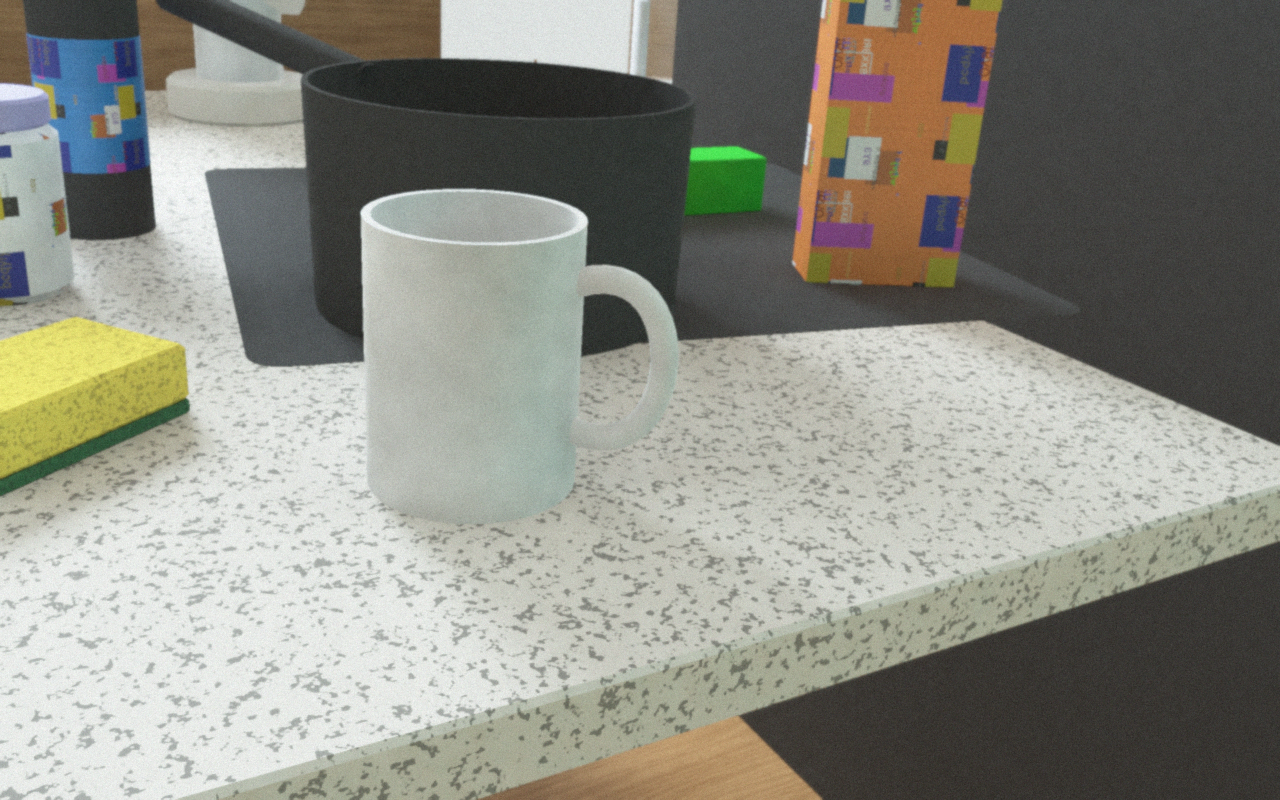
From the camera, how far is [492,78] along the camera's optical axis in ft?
2.356

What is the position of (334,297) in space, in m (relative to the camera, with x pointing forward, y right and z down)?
(0.605, -0.151, -0.051)

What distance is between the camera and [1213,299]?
3.047 feet

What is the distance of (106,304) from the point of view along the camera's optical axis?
2.036 ft

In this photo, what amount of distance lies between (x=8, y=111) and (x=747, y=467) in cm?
38.7

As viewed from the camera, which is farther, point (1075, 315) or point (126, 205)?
point (1075, 315)

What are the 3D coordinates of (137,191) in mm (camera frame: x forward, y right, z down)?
(730, -300, -125)

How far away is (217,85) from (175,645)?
818mm

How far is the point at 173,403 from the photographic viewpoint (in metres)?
0.496

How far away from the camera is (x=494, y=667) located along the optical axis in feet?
1.159

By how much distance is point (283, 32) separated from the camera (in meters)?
0.697

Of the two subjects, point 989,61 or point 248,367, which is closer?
point 248,367

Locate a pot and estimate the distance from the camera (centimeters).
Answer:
(481, 153), 54.1 centimeters

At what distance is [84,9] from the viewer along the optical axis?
67.6 cm

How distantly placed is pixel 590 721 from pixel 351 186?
313 mm

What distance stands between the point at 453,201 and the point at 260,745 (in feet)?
0.728

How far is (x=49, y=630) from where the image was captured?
14.00 inches
